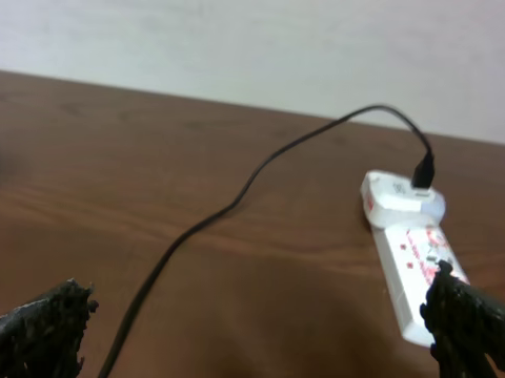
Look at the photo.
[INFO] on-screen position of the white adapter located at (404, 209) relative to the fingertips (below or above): Above.
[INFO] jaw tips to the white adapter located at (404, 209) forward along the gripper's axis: 8.1 inches.
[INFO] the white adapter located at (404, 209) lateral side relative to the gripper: Right.
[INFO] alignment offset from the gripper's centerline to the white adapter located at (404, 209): Right by 5.6 inches / down by 3.1 inches.
